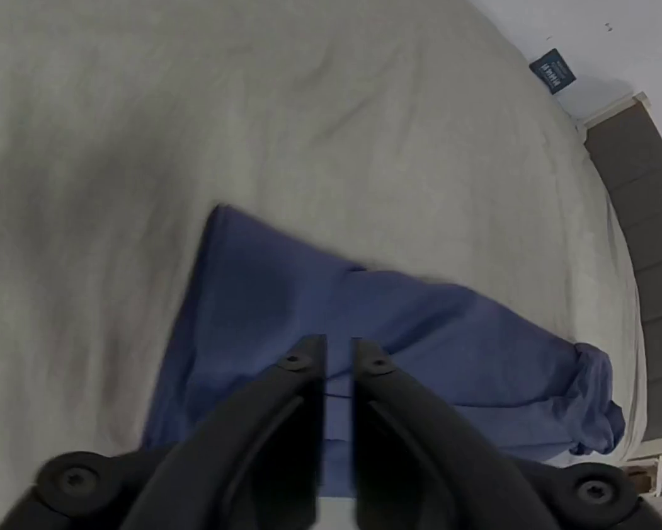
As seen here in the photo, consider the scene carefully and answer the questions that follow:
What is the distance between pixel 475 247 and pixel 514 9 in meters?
1.003

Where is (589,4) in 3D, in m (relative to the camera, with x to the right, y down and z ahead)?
(0.845, -0.785, 0.728)

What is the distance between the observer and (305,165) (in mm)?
244

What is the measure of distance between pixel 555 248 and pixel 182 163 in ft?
1.874

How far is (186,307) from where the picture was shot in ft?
0.583

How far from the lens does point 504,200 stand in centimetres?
43.8

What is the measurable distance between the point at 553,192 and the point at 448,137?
367 millimetres

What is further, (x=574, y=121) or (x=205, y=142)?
(x=574, y=121)

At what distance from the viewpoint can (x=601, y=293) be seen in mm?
650

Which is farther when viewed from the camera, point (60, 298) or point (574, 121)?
point (574, 121)

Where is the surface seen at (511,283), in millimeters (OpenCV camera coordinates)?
(215, 30, 399)

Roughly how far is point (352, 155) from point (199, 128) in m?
0.125

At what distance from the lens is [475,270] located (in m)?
0.352

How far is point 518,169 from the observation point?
0.505 meters

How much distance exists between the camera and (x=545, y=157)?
0.634 meters

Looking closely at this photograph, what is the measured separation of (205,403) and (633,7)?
146.0 cm

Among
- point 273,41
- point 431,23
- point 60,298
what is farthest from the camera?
point 431,23

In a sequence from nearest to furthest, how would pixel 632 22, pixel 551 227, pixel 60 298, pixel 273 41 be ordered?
pixel 60 298, pixel 273 41, pixel 551 227, pixel 632 22

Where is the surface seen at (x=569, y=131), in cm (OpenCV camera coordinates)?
(78.5, -39.8, 94.1)

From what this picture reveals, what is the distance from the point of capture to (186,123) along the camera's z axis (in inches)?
7.64

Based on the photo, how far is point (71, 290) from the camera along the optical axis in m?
0.144

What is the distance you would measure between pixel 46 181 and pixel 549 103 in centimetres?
120.5

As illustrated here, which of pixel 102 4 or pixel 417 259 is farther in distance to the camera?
pixel 417 259
